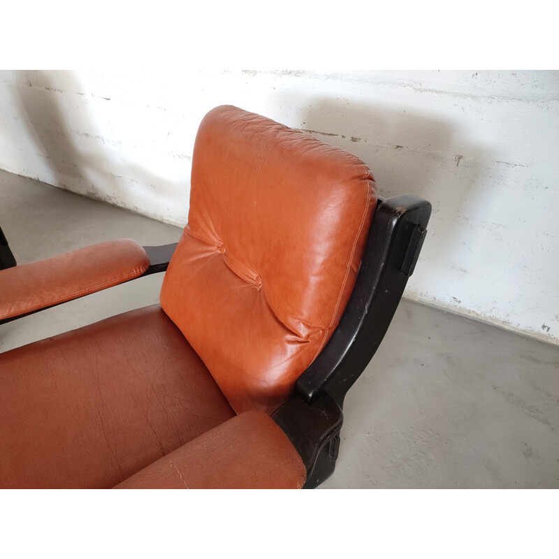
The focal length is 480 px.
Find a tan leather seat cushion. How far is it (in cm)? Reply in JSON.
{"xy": [265, 253], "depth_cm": 77.9}
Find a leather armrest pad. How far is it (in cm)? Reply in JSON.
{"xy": [228, 460], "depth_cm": 64.1}
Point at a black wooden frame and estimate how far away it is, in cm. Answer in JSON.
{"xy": [356, 335], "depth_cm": 70.7}
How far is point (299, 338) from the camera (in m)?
0.741
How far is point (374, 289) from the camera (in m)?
0.679
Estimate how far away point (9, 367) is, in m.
0.910
